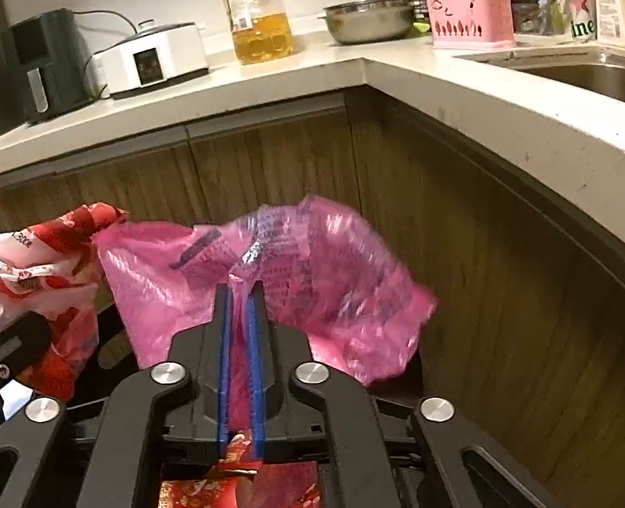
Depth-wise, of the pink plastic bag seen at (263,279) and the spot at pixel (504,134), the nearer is the pink plastic bag seen at (263,279).
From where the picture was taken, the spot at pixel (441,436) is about 6.9 centimetres away.
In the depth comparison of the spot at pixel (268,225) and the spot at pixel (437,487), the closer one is the spot at pixel (437,487).
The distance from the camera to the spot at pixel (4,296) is 12.6 centimetres.
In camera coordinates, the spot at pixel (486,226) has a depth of 40.6 centimetres.
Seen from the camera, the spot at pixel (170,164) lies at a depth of 70.3 centimetres.
